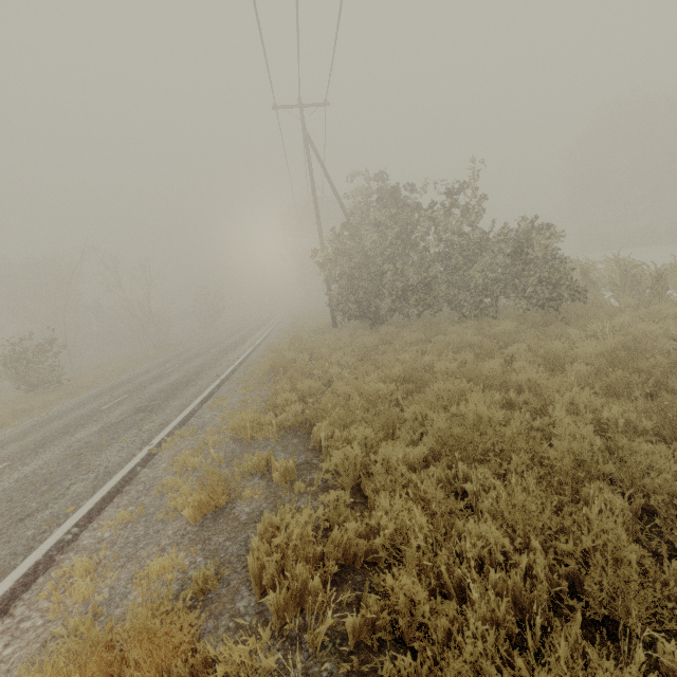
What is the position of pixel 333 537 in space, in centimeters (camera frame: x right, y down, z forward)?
(-5, 207, 351)

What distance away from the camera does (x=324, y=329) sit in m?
18.7

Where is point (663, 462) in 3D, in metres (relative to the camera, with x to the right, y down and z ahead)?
(3.52, 1.34, 3.66)

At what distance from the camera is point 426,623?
2.64 m

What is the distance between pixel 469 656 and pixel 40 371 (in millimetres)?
23535

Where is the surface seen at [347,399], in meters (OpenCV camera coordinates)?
(0.20, 1.38, 7.70)

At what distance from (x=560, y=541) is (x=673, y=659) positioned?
3.52 ft

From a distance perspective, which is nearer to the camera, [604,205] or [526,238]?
[526,238]

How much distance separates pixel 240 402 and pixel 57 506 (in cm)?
442

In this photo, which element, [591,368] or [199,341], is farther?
[199,341]

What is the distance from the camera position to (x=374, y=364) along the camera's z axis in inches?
389

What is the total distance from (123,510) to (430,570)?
4.68 m

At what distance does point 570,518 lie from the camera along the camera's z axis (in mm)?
2988

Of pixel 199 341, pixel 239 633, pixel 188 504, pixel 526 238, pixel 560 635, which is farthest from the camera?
pixel 199 341

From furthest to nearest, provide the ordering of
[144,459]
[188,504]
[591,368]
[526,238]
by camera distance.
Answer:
1. [526,238]
2. [144,459]
3. [591,368]
4. [188,504]

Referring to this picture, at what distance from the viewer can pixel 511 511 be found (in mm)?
3113

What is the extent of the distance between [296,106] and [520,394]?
1790 centimetres

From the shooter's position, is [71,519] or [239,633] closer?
[239,633]

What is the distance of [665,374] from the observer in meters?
5.27

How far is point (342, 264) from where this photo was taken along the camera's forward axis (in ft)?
51.0

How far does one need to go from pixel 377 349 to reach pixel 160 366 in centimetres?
1312

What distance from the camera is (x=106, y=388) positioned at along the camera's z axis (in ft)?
51.6
